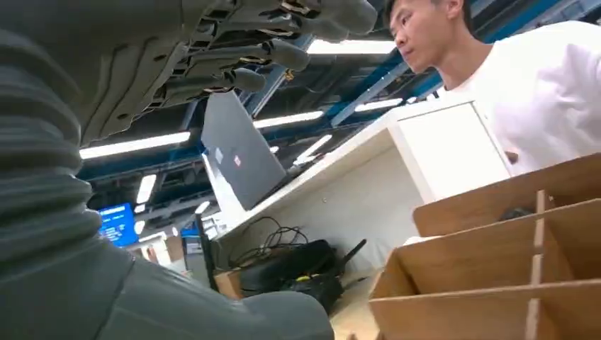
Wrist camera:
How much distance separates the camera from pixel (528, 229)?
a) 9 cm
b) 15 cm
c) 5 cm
b
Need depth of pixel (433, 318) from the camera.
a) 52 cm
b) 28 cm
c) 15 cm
c
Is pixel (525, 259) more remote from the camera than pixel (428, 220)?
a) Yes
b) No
b
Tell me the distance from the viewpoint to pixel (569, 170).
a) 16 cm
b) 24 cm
a
